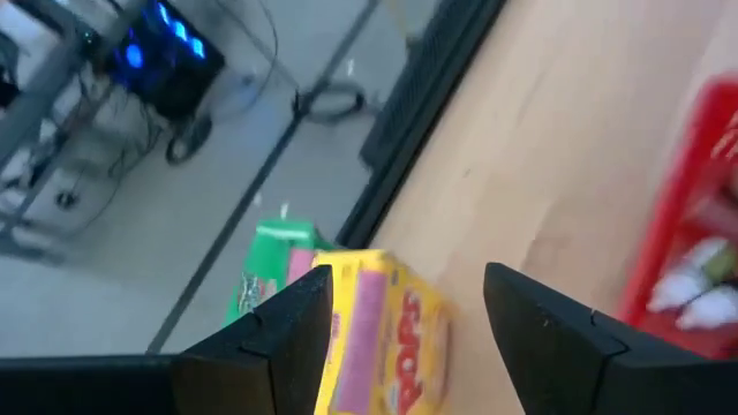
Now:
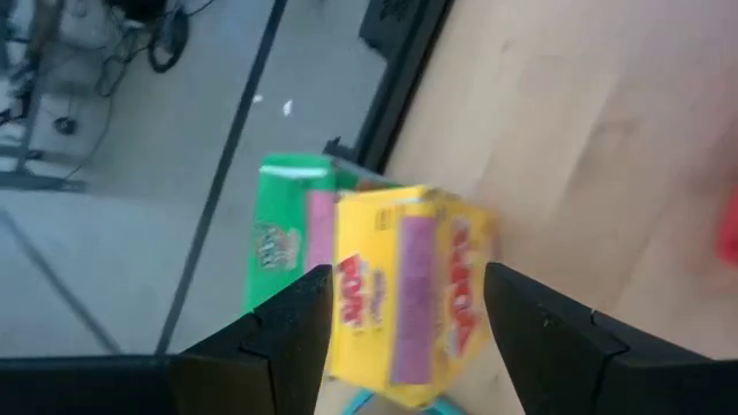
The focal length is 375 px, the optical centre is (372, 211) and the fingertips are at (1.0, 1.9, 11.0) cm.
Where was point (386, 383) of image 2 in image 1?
[331, 409]
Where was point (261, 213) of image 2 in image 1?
[249, 265]
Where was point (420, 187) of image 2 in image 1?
[379, 250]
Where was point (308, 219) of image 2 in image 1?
[287, 272]
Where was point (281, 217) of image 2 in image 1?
[265, 269]
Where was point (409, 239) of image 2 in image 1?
[366, 288]
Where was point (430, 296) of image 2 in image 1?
[378, 342]
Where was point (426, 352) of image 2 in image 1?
[368, 389]
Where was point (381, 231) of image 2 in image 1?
[345, 277]
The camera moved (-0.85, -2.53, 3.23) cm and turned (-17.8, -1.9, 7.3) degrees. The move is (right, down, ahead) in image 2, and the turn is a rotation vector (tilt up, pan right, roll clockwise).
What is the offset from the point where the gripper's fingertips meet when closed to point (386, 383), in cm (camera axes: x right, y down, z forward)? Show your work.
Same point in image 1: (331, 409)
Lens distortion: small
Without the rotation = (331, 409) rotated by (17.8, 1.9, -7.3) degrees = (363, 280)
Disparity in y = 280 - 383 = -103 px
Pixels from centre = 280 - 211 = 69 px
Depth = (focal length × move down - pixels from centre × move ahead) / disparity = (375 × (-2.53) - 69 × 3.23) / (-103) = (-948.75 - 222.87) / (-103) = -1171.62 / (-103) = 11.4 cm
Right of the camera = (x - centre x) × depth / focal length = (386 - 372) × 11.4 / 375 = 0.4 cm
Down from the camera = (y - centre y) × depth / focal length = (383 - 211) × 11.4 / 375 = 5.2 cm
From the fingertips = (right, down, depth) - fingertips = (0.4, 5.2, 11.4) - (1.0, 1.9, 11.0) = (-0.6, 3.3, 0.4) cm
Between the fingers? no
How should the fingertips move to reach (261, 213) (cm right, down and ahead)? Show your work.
Same point in image 1: (249, 265)
Lens distortion: small
Without the rotation = (249, 265) rotated by (17.8, 1.9, -7.3) degrees = (263, 162)
Disparity in y = 162 - 213 = -51 px
Pixels from centre = 162 - 211 = -49 px
Depth = (focal length × move down - pixels from centre × move ahead) / disparity = (375 × (-2.53) - (-49) × 3.23) / (-51) = (-948.75 - (-158.27)) / (-51) = -790.48 / (-51) = 15.5 cm
Right of the camera = (x - centre x) × depth / focal length = (261 - 372) × 15.5 / 375 = -4.6 cm
Down from the camera = (y - centre y) × depth / focal length = (213 - 211) × 15.5 / 375 = 0.1 cm
From the fingertips = (right, down, depth) - fingertips = (-4.6, 0.1, 15.5) - (1.0, 1.9, 11.0) = (-5.6, -1.8, 4.5) cm
Between the fingers? no
